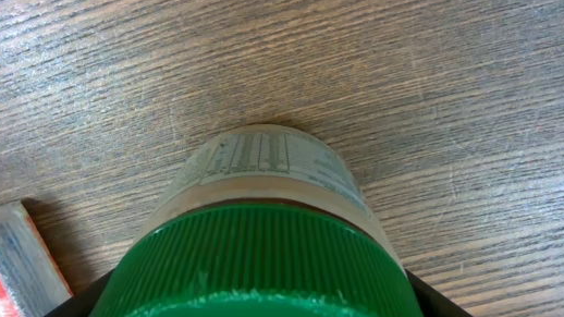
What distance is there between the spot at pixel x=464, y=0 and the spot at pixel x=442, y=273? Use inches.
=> They're about 4.0 inches apart.
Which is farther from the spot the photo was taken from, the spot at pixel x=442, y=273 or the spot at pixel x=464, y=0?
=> Farther: the spot at pixel x=442, y=273
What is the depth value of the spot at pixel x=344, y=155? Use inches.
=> Its depth is about 5.0 inches.
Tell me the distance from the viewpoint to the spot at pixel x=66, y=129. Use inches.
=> I'd estimate 4.8 inches.
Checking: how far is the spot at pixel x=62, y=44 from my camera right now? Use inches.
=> It's 4.4 inches away.
